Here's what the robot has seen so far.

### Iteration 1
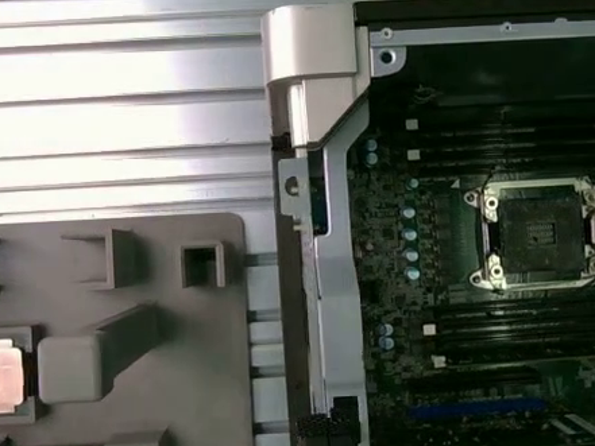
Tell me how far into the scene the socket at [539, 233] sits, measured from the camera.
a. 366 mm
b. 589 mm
a
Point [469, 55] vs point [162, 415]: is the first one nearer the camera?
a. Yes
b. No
a
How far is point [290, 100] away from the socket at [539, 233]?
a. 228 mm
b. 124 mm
a

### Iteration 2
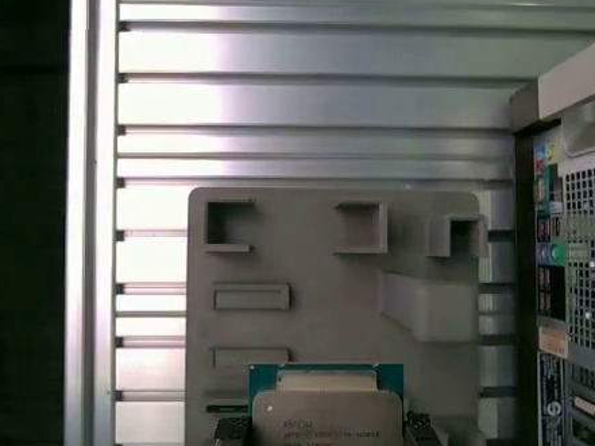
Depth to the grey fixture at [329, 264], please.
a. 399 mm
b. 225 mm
a

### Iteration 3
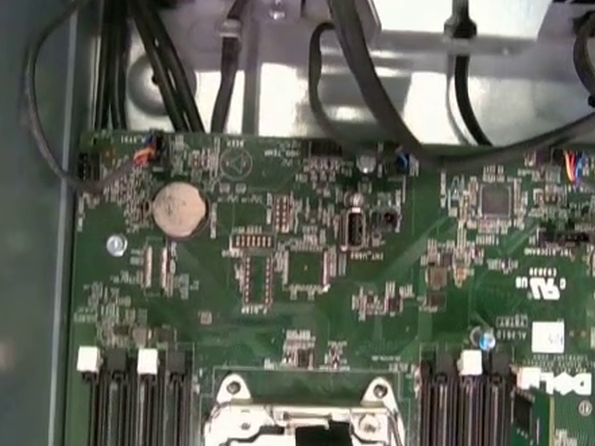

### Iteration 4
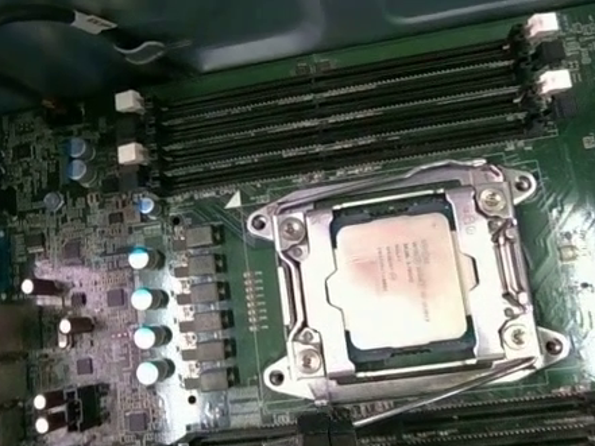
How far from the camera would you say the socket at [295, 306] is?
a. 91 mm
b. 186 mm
b
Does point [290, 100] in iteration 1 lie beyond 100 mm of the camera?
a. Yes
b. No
a

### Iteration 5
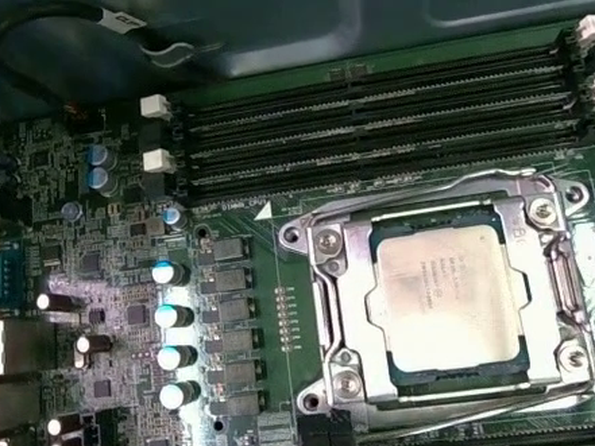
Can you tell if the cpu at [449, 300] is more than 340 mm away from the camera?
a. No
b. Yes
a
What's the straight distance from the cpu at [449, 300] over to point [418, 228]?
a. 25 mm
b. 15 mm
a
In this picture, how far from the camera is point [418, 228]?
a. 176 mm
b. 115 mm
a
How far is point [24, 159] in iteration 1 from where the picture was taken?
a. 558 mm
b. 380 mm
b
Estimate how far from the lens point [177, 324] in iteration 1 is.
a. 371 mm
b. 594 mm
a
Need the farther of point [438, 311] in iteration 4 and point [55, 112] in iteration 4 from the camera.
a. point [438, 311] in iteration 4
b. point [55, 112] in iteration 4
b
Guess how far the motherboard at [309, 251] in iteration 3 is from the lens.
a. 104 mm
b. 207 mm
b
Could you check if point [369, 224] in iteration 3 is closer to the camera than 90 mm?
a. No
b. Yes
a
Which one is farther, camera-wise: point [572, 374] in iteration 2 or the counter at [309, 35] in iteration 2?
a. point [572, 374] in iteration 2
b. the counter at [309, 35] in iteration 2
b
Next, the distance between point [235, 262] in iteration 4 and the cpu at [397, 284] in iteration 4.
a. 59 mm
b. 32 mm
a
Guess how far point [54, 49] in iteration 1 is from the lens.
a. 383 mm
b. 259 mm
a
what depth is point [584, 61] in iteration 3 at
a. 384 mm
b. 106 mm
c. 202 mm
c
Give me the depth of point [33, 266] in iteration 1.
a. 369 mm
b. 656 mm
a
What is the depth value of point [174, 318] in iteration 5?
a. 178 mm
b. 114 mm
a
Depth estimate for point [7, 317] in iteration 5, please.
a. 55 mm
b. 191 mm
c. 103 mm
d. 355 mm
b
